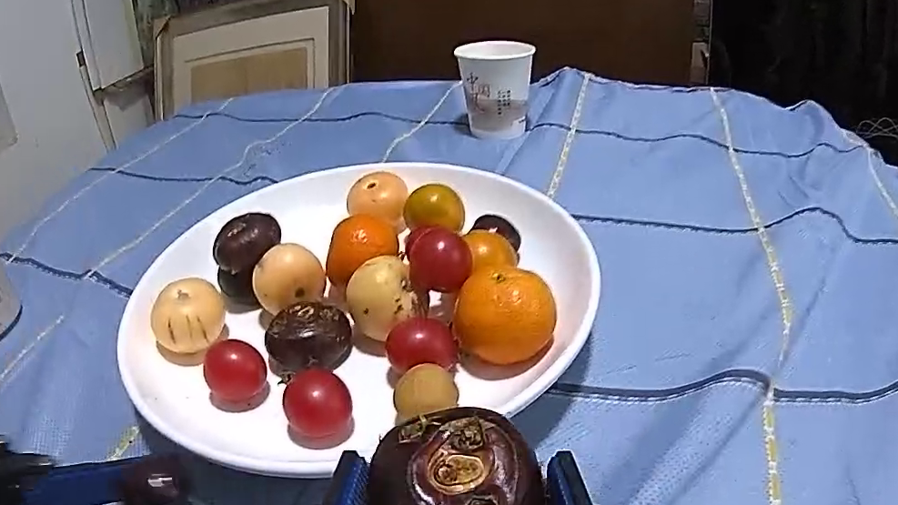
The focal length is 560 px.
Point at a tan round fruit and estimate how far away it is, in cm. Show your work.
Position in the image: (291, 274)
Opposite edges: (253, 286), (321, 264)
Span in pixels = √((321 − 253)² + (286 − 264)²) = 71 px
Actual span ≈ 3.8 cm
Depth = focal length × actual span / span in pixels = 560 × 3.8 / 71 = 30.0 cm
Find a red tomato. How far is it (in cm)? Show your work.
Position in the image: (418, 339)
Opposite edges: (386, 346), (455, 341)
Span in pixels = √((455 − 386)² + (346 − 341)²) = 69 px
Actual span ≈ 3.1 cm
Depth = focal length × actual span / span in pixels = 560 × 3.1 / 69 = 25.2 cm
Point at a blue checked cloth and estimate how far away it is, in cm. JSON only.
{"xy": [802, 385], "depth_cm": 24.8}
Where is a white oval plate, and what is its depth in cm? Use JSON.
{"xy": [170, 393], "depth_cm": 24.8}
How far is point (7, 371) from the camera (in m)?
0.295
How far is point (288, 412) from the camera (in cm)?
22.6
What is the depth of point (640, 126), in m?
0.512
